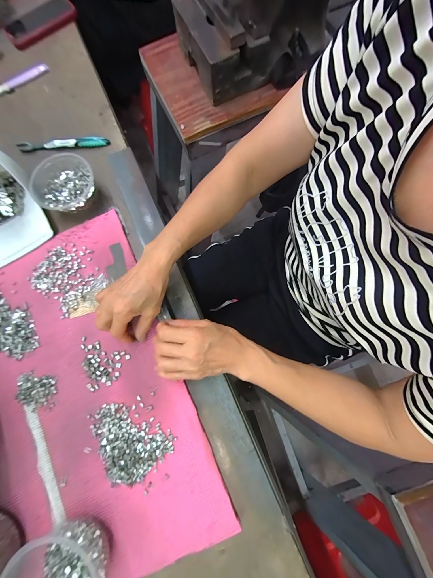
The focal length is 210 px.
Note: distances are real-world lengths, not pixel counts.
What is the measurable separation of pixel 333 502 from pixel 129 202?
1089 millimetres

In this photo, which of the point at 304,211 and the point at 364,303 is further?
the point at 304,211

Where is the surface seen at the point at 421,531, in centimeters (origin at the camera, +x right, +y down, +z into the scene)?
(29.5, 34.8, 30.6)

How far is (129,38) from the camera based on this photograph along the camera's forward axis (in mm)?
786

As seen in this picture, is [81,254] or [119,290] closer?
[119,290]

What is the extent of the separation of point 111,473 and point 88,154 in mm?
559

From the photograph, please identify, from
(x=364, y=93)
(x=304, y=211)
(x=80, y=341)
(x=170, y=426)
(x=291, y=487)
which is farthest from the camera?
(x=291, y=487)

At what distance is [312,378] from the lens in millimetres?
285

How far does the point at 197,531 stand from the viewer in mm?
286

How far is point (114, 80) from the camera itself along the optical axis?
86.0 centimetres

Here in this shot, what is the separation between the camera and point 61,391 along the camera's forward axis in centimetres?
33.0

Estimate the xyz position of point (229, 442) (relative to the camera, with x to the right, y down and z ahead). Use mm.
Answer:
(19, 226, 315)

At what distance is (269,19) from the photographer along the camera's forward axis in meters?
0.41

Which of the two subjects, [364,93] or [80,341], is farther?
[80,341]

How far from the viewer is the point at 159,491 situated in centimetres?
29.7

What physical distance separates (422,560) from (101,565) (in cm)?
44.2

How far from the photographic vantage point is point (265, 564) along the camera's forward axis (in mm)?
285

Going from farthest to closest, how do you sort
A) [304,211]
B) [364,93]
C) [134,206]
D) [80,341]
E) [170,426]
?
[134,206] > [80,341] > [170,426] > [304,211] > [364,93]

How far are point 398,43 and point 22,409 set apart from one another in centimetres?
59.1

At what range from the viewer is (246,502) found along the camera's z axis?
29.9cm

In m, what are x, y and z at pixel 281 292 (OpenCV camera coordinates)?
(0.137, 0.007, 0.445)

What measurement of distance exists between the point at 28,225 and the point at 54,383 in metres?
0.28

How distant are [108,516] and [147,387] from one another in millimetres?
173
